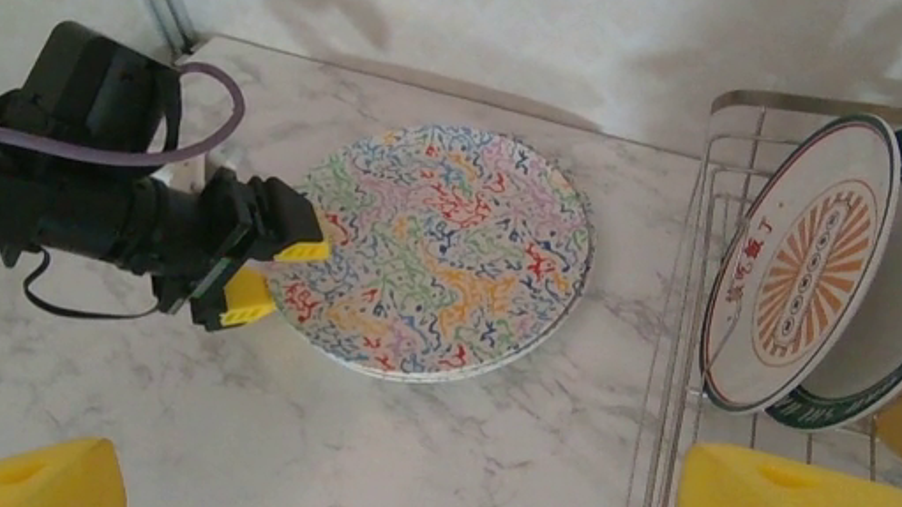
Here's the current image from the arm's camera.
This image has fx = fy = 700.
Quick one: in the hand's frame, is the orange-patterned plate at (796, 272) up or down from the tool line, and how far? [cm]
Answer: Move the gripper 12.7 centimeters down.
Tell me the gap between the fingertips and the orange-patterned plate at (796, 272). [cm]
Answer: I'd put it at 38.1 centimeters.
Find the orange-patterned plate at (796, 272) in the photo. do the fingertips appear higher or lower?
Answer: In the photo, the fingertips appear lower than the orange-patterned plate at (796, 272).
